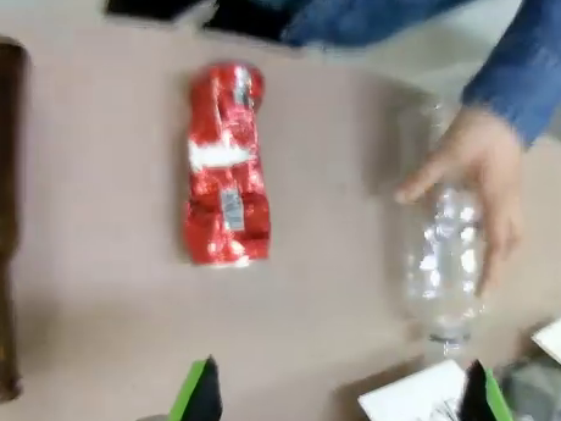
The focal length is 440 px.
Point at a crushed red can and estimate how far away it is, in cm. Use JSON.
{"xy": [227, 206], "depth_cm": 25.9}
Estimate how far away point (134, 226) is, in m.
0.27
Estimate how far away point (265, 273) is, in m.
0.33
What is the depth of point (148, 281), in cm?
27.8
